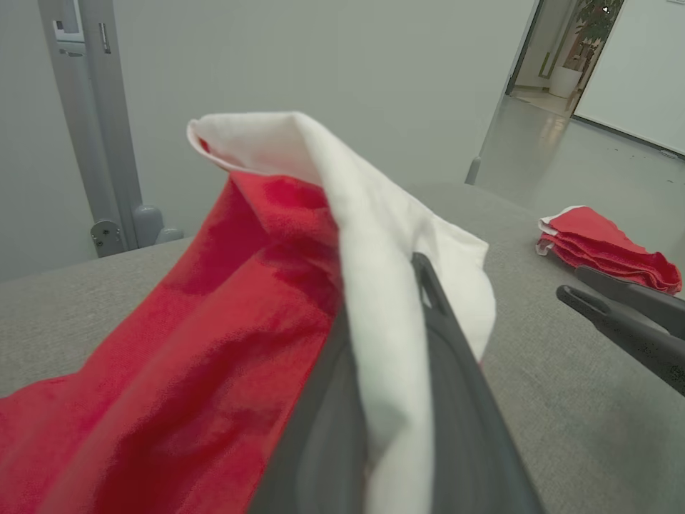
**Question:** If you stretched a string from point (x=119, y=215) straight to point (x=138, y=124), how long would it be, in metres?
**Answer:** 0.144 m

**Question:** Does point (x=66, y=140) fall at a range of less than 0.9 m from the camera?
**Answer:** yes

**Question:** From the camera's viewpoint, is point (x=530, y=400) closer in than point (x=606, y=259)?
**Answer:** yes

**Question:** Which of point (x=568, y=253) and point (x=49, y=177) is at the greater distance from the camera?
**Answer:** point (x=49, y=177)

